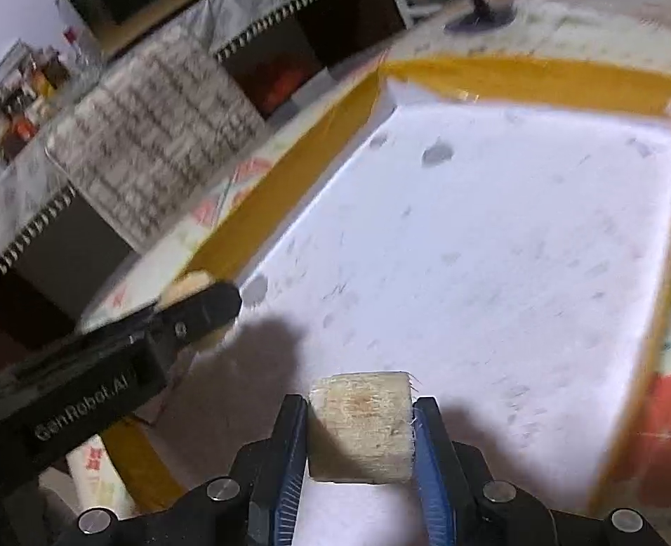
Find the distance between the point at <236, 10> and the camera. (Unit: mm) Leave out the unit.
1083
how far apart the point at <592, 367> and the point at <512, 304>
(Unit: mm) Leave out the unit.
48
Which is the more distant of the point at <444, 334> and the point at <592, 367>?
point at <444, 334>
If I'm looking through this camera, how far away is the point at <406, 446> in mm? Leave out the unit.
111
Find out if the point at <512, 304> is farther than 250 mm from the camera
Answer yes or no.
no
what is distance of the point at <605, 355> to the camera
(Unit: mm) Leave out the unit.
146
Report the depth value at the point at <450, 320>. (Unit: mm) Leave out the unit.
191
